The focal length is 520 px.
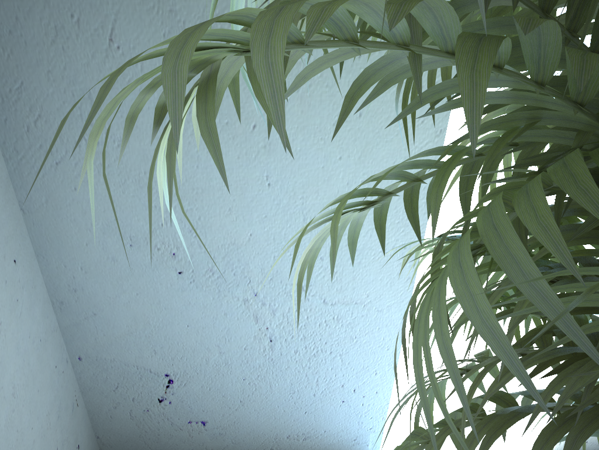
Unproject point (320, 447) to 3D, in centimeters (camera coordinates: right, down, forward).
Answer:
(9, 89, 209)

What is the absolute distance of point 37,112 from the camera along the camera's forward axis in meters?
1.25

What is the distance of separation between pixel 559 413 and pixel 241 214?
1116 mm

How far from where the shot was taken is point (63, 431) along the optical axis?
170cm

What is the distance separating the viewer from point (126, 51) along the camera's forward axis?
3.85 feet

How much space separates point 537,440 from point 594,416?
0.04m

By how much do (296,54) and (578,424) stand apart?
295 mm

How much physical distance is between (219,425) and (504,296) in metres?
1.72

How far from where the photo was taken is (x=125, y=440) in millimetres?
2022

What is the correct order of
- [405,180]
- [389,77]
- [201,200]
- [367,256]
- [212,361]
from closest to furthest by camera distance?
[389,77] < [405,180] < [201,200] < [367,256] < [212,361]

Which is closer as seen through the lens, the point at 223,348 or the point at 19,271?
the point at 19,271

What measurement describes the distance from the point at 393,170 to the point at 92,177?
0.76 feet

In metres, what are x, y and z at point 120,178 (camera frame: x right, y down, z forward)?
(-0.47, -0.12, 1.36)

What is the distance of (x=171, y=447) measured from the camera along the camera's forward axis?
80.9 inches

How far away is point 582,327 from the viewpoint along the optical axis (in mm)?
222

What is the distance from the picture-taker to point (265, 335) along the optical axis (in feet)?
5.60

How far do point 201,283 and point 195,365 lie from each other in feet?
1.24

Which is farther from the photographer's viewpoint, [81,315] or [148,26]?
[81,315]

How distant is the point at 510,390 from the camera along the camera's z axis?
2.41m

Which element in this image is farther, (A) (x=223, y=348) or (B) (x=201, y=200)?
(A) (x=223, y=348)

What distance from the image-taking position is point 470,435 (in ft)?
1.28

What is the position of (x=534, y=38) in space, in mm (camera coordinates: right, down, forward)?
(100, -80, 222)

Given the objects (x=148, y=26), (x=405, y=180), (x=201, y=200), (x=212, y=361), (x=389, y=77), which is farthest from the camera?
(x=212, y=361)
